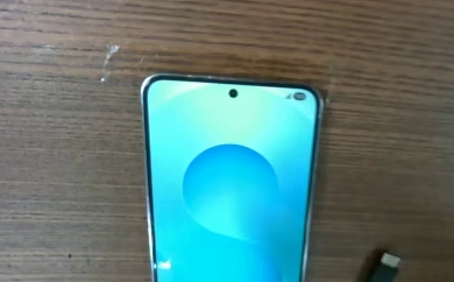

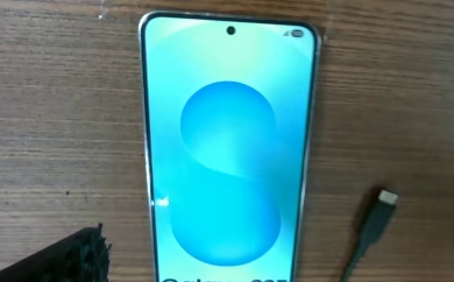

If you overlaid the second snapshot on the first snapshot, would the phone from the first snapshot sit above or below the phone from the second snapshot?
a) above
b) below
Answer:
b) below
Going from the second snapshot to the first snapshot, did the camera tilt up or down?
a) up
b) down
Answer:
a) up
